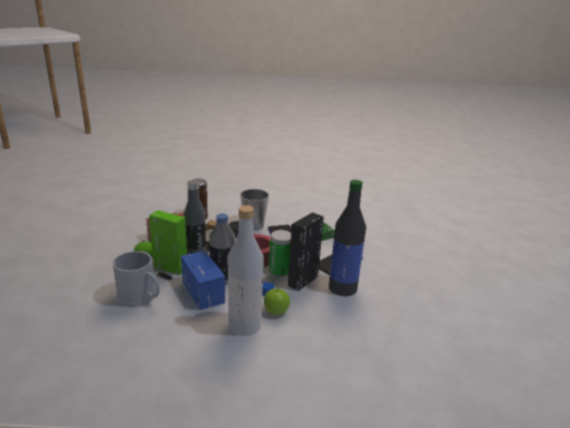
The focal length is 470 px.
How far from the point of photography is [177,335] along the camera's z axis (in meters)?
1.048

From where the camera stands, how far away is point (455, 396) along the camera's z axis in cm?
93.7

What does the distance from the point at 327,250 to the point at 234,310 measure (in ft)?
1.521

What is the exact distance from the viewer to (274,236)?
1.245m

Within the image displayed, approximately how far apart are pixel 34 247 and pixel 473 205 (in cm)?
148.3

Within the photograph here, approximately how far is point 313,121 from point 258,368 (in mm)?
1964

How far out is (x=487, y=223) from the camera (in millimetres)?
1642

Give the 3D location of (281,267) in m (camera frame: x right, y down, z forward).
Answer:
(-0.010, 0.145, 1.265)

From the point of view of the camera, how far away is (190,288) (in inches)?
46.06

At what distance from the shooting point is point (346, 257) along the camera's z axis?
1.165 metres

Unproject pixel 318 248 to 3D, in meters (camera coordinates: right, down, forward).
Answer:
(0.086, 0.090, 1.237)

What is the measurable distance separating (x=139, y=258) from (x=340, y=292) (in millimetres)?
515

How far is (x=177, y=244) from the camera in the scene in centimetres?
121.8

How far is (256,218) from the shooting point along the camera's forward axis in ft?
4.871

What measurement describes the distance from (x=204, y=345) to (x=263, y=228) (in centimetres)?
56.5

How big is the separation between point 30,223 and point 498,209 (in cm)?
160.9

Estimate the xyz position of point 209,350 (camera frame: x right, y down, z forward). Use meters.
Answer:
(-0.164, 0.296, 1.011)

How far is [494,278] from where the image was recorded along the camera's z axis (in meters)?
1.331
